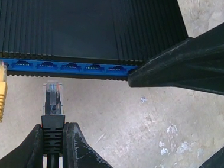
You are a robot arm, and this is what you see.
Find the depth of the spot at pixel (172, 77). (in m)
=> I'd estimate 0.157 metres.
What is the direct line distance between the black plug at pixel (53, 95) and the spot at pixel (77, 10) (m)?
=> That's roughly 0.056 metres.
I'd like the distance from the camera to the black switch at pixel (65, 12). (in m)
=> 0.154 metres.
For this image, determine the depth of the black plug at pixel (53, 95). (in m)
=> Close to 0.145 metres.
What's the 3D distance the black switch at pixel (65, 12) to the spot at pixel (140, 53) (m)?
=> Roughly 0.052 metres.
